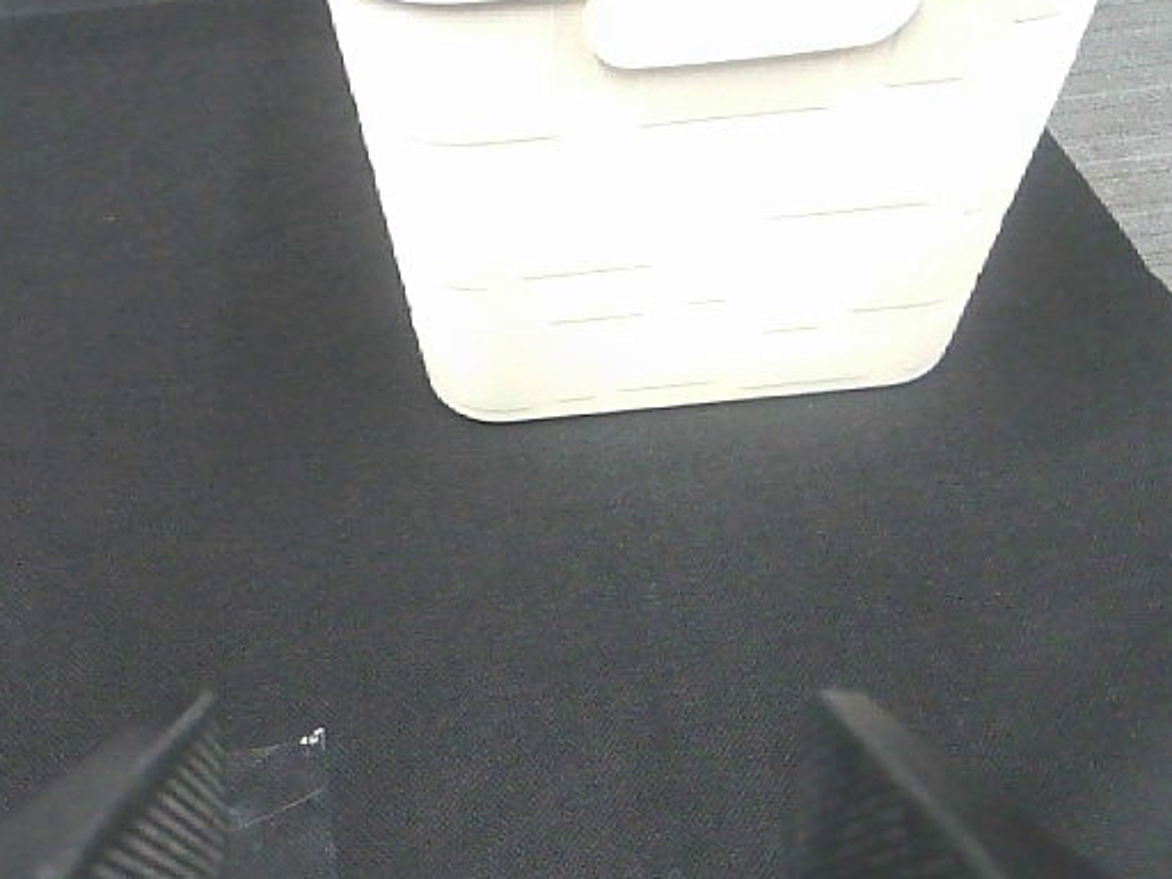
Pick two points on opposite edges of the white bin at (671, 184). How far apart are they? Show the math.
Actual size: about 20.9 cm
Edge pixels: (381, 194), (1012, 194)
Apparent size = 1012 - 381 = 631 px
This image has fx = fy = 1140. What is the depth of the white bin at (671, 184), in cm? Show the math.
Depth = focal length * actual size / apparent size = 1140 * 20.9 / 631 = 37.8 cm
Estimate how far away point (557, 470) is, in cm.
44.8
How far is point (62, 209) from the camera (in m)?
0.56
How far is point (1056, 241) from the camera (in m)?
0.52
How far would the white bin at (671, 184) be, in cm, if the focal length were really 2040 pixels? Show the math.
Depth = focal length * actual size / apparent size = 2040 * 20.9 / 631 = 67.6 cm
